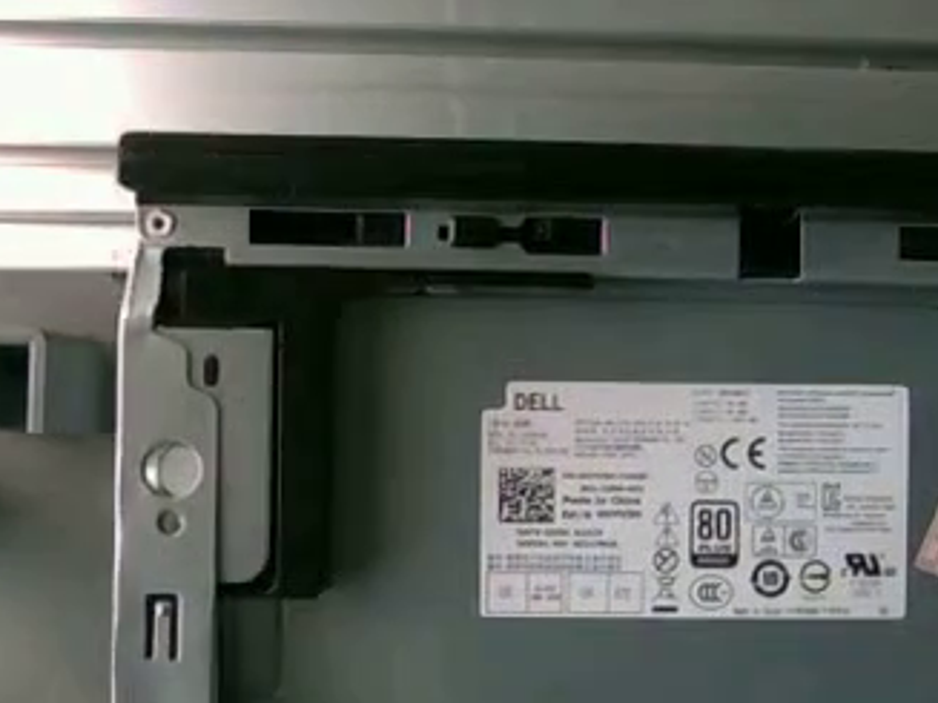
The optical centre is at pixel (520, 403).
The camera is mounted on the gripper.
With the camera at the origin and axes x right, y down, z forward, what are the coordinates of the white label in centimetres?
[2.2, 1.9, 20.6]

